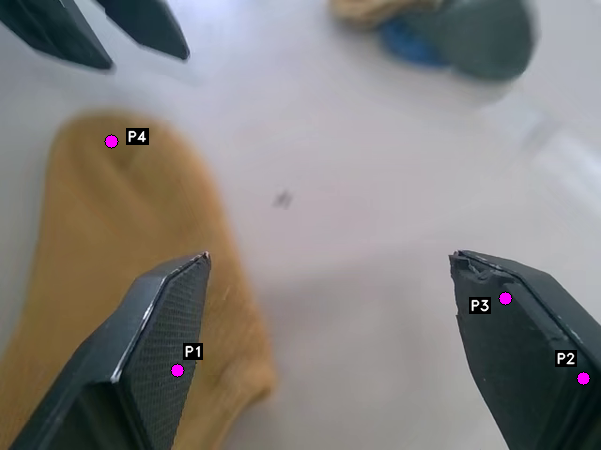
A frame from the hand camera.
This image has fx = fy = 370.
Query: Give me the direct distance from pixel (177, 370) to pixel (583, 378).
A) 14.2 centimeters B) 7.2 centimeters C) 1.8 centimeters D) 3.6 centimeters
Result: B)
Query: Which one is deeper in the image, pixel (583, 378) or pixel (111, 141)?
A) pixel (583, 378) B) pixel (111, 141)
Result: B)
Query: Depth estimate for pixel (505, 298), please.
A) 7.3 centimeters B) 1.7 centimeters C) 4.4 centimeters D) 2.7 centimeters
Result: A)
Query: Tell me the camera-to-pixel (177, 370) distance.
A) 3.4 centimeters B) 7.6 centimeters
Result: B)
